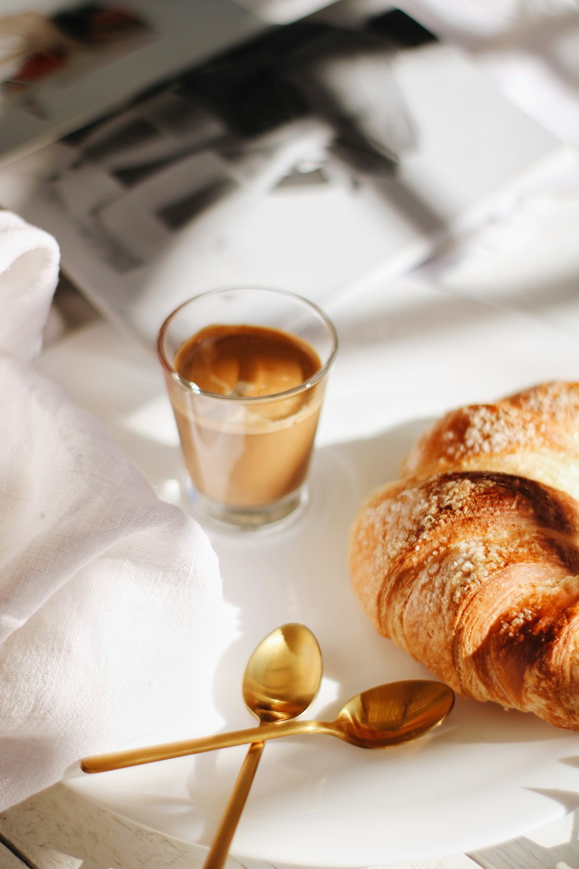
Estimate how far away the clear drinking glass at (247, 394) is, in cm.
67.2
